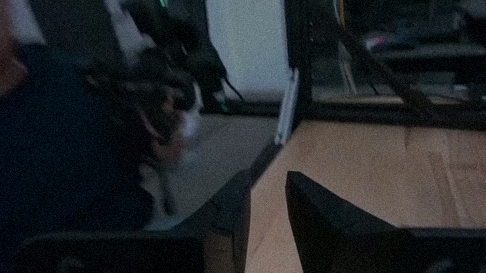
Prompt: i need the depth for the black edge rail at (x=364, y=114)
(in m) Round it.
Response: ~0.47 metres.

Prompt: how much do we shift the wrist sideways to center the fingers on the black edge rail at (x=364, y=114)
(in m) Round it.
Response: 0.21 metres to the right.

